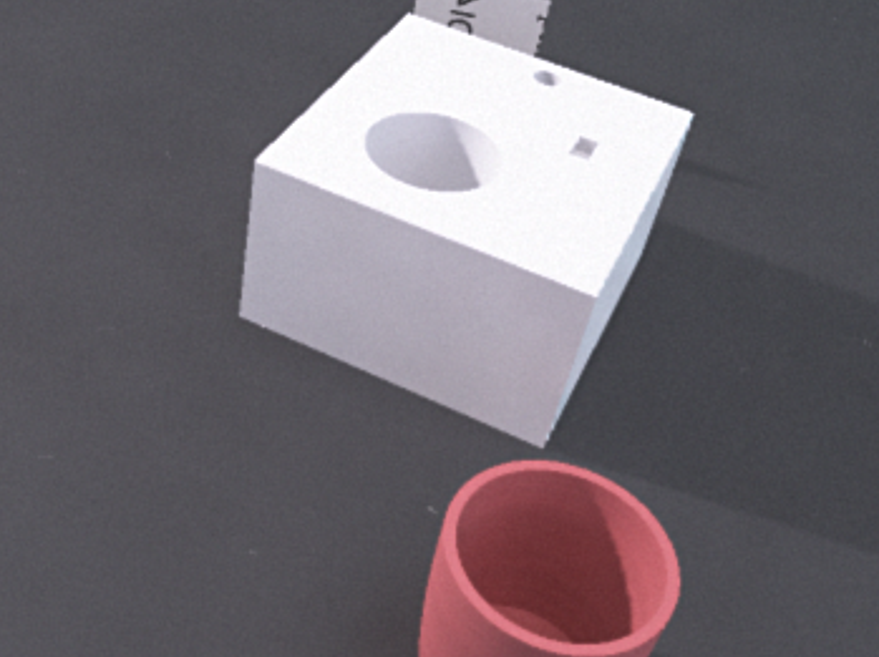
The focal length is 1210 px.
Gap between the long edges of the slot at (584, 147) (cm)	0.6
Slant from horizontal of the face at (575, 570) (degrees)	86
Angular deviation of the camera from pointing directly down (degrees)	49
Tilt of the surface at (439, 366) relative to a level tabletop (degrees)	90
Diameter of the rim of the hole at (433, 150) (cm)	3.6
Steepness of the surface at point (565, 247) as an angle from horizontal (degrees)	0
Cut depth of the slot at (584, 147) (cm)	0.5
